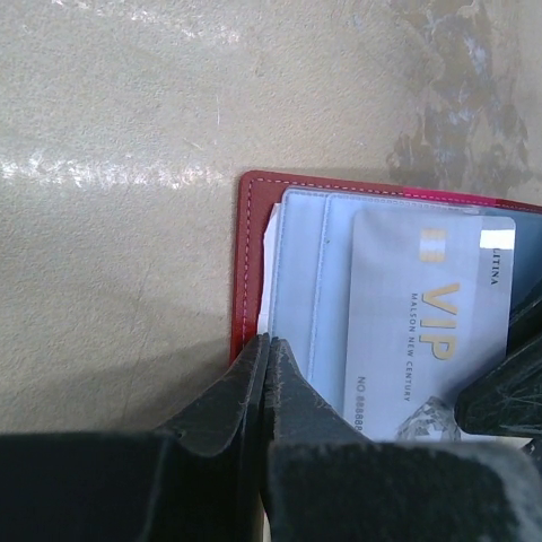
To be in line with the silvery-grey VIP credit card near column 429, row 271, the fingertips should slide 2.1 in right.
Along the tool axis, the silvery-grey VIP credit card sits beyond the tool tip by 0.6 in.
